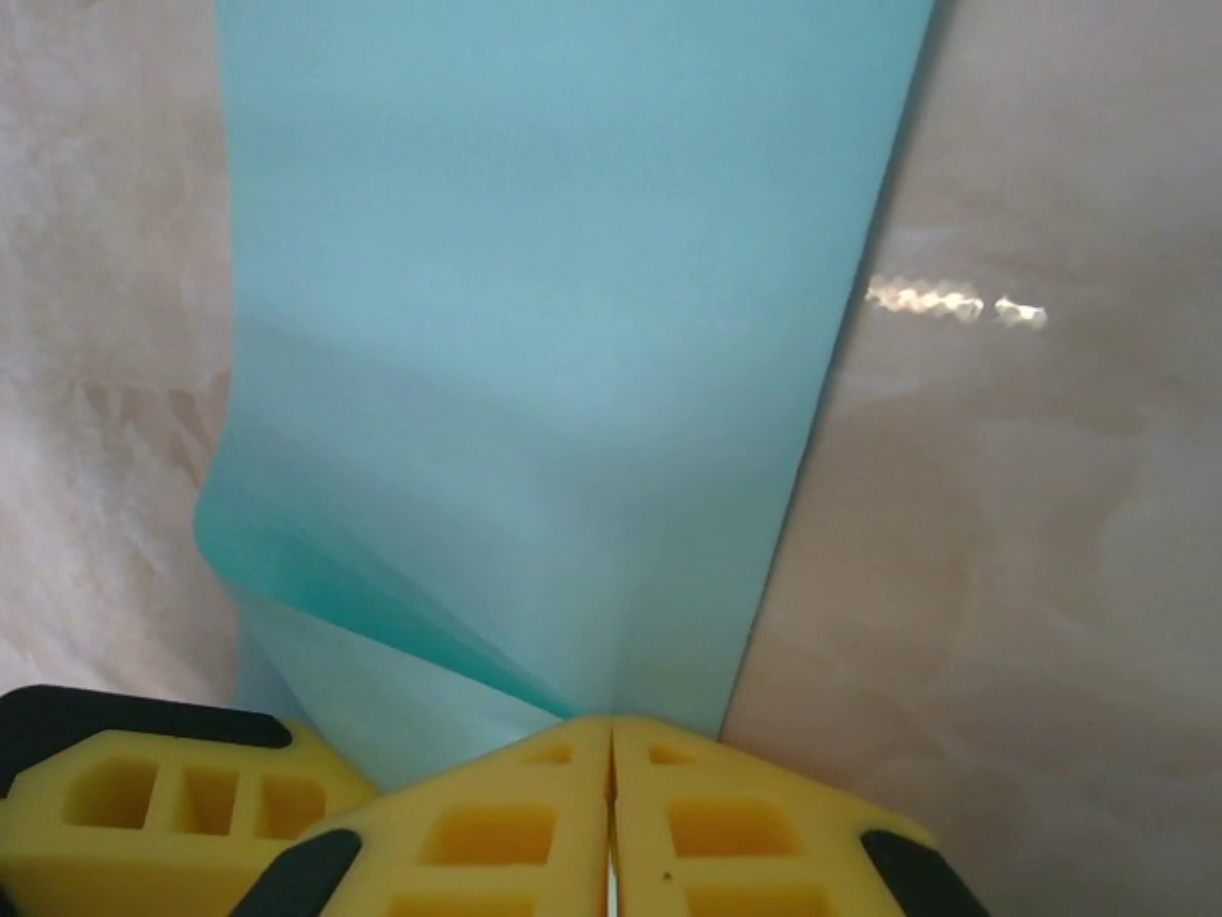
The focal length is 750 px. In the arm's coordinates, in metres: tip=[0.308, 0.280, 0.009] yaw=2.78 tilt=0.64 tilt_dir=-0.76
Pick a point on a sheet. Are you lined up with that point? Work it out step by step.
Sheet: at (554, 285)
Where the gripper would land if lowered straight down: (620, 747)
Gap right in the image ≈ -0.006 m
Gap up in the image ≈ 0.056 m
Image right, in the arm's axes = (cos(yaw), sin(yaw)) = (cos(2.78), sin(2.78)) = (-0.935, 0.354)
Image up, in the arm's axes = (-sin(yaw), cos(yaw)) = (-0.354, -0.935)
Move = gap right × image right + gap up × image up = -0.006 × (-0.935, 0.354) + 0.056 × (-0.354, -0.935) = (-0.014, -0.054) m
New position = tip + move = (0.308, 0.280) + (-0.014, -0.054) = (0.294, 0.226) m
Distance to move = √((-0.014)² + (-0.054)²) = 0.056 m
Lined up (within 0.02 m)? 0.056 ≥ 0.02, so no
